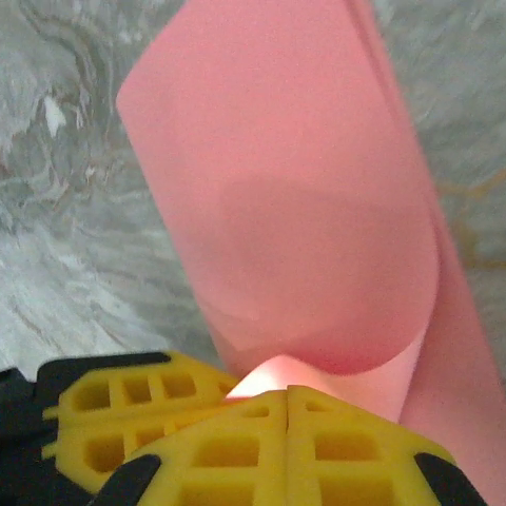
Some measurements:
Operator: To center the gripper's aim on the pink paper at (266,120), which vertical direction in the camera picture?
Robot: up
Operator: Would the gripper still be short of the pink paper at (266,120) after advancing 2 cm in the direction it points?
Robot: yes
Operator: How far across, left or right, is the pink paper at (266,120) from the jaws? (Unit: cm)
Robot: 0.5 left
